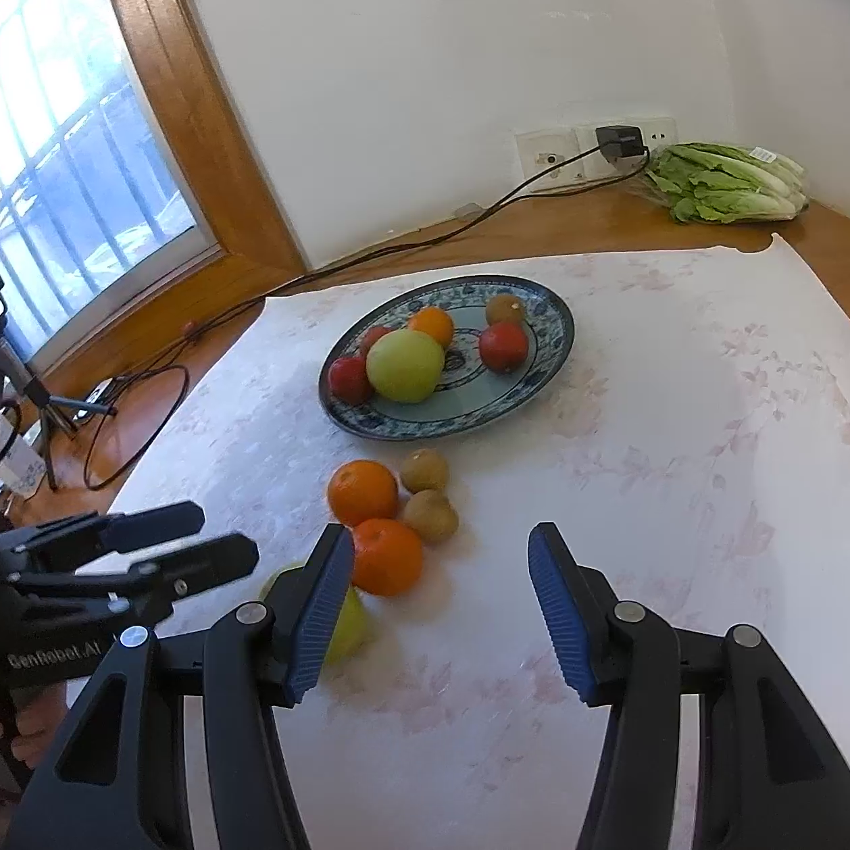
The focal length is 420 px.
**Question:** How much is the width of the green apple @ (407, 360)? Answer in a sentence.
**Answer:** Width-wise, the green apple @ (407, 360) comes in at 4.5 cm.

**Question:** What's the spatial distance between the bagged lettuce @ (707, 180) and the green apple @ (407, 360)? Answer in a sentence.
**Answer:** The real-world distance between the bagged lettuce @ (707, 180) and the green apple @ (407, 360) is approximately 40.4 cm.

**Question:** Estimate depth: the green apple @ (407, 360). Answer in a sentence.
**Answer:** The green apple @ (407, 360) is at a depth of 23.7 cm.

